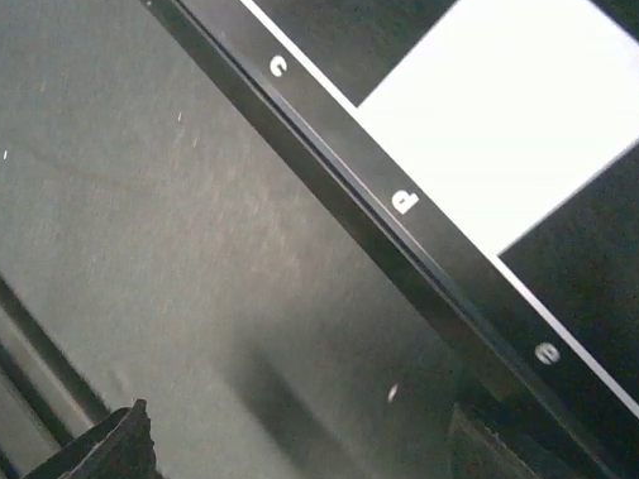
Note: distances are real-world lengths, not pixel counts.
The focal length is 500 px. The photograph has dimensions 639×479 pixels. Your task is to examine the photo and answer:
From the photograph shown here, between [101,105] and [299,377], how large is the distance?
0.082m

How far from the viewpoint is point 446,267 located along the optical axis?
0.295 ft

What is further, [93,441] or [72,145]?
[72,145]

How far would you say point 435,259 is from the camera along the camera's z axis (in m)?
0.091

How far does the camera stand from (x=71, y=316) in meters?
0.132

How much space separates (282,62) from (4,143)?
0.089 metres

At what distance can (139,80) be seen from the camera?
11.6 centimetres

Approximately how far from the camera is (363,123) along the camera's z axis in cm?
8.9

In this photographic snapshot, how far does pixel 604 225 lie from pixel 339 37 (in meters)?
0.054

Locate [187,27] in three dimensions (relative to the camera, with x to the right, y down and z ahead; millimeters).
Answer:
(-29, -47, 110)

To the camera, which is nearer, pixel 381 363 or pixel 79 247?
pixel 381 363

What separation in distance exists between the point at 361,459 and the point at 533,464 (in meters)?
0.046

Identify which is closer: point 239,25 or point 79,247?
point 239,25

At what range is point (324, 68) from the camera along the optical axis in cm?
9.3

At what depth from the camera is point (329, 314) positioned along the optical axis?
0.344ft

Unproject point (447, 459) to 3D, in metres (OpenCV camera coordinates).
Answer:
(0.026, 0.044, 0.099)

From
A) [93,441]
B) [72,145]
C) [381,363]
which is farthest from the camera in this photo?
[72,145]

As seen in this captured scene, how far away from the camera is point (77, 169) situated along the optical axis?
4.96 inches

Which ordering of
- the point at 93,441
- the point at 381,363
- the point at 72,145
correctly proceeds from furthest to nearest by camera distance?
the point at 72,145, the point at 381,363, the point at 93,441

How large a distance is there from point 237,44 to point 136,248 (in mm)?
54

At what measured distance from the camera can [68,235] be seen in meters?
0.129

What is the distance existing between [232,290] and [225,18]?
0.059m

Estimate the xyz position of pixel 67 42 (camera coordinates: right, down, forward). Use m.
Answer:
(-0.064, -0.050, 0.123)
